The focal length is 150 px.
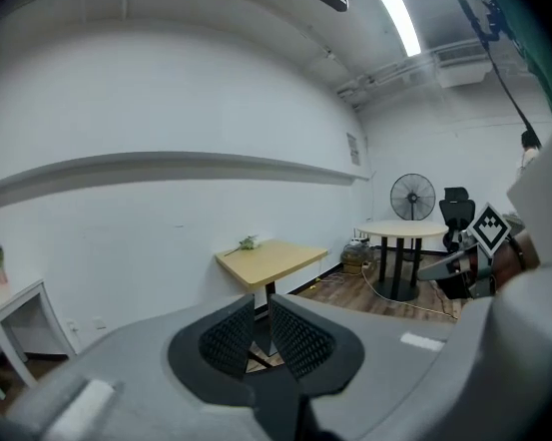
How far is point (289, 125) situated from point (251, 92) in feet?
1.700

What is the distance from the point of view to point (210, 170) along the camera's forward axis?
1102 mm

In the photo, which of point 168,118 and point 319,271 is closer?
point 168,118

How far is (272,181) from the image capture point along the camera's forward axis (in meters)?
1.482

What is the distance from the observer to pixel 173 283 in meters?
0.924

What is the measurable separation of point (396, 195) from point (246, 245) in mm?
2666

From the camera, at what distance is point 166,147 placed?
30.59 inches

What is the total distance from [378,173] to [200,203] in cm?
334.8

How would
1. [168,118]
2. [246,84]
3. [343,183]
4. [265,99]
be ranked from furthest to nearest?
[343,183]
[265,99]
[246,84]
[168,118]

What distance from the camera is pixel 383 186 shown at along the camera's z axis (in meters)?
2.755

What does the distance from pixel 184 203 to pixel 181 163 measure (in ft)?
1.015

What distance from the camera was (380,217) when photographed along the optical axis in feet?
9.343

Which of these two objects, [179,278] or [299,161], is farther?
[299,161]

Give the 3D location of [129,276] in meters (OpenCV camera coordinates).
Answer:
(-1.009, 0.398, 0.728)

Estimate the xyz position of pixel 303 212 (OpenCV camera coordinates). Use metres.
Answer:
(0.330, -0.100, 1.767)

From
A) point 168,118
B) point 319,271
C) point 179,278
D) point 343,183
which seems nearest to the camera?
point 168,118

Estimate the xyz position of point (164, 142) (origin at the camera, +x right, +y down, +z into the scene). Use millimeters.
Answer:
(-720, -523, 766)

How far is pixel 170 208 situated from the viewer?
92.4 centimetres

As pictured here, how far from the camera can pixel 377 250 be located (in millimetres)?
2937

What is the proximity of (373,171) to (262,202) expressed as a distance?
2791mm

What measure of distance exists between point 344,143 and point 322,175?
0.812 metres

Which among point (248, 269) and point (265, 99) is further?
point (265, 99)

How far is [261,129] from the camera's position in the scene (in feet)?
4.042
